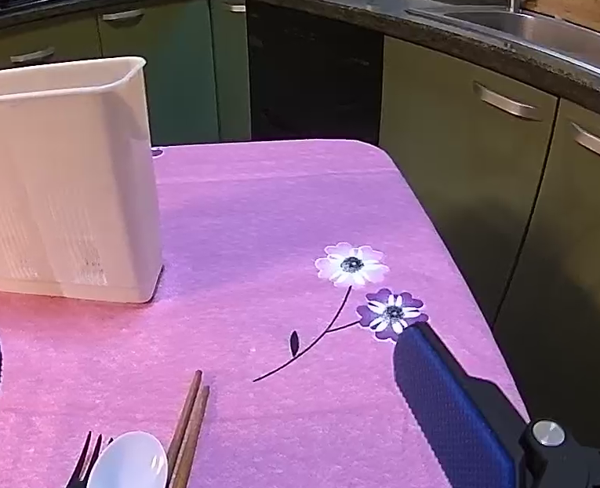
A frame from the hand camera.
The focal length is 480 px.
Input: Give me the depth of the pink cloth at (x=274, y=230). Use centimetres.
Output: About 39.7 cm.
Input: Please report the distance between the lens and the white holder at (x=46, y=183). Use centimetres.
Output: It's roughly 25.5 cm from the lens.
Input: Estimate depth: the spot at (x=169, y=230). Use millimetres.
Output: 392 mm.
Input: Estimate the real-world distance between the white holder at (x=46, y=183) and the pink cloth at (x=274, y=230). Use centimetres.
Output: Around 19.2 cm.
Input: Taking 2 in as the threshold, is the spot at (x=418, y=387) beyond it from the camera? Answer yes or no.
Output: Yes
